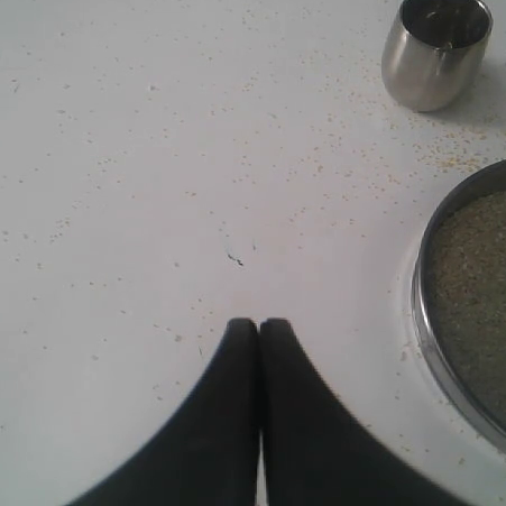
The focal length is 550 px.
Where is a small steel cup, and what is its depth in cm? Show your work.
Pixel: (434, 46)
Opposite edges: (390, 32), (478, 65)
Size in pixels = √((478 − 390)² + (65 − 32)²) = 94 px
Physical size ≈ 6.8 cm
Depth = focal length × physical size ÷ size in pixels = 550 × 6.8 ÷ 94 = 39.8 cm
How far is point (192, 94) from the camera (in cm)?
47.8
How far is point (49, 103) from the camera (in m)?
0.479
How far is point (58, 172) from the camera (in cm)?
44.3
